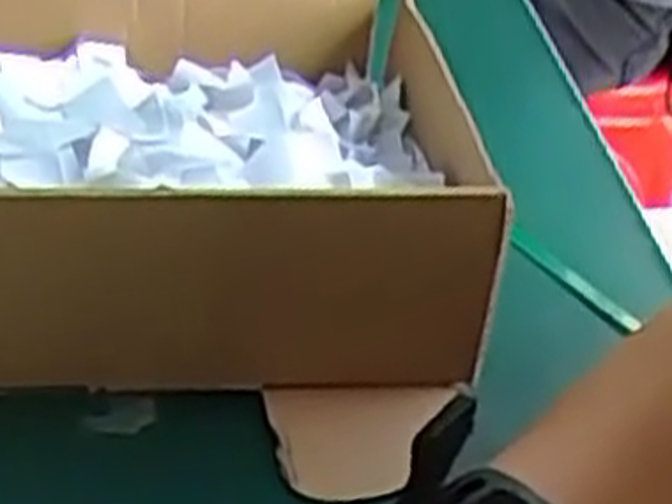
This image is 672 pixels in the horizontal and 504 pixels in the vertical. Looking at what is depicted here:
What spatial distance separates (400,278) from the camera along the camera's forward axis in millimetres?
429

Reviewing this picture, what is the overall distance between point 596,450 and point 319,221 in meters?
0.11

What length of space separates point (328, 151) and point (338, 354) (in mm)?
81

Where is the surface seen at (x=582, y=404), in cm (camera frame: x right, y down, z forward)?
(6.5, 4.0, 37.2)

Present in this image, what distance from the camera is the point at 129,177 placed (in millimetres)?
419

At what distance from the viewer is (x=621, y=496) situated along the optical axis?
33.8 cm

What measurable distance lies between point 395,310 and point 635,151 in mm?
1170

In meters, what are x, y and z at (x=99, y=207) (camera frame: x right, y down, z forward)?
(-0.067, -0.013, 0.396)

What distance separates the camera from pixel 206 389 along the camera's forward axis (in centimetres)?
44.1

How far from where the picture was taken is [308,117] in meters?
0.49

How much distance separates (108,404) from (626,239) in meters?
0.23

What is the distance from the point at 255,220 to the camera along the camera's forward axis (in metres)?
0.40

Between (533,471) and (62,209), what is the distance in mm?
150

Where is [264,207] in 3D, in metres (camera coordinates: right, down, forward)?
(-0.021, -0.012, 0.402)

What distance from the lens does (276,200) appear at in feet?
1.32

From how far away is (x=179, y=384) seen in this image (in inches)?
17.21

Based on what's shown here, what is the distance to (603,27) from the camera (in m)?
1.43
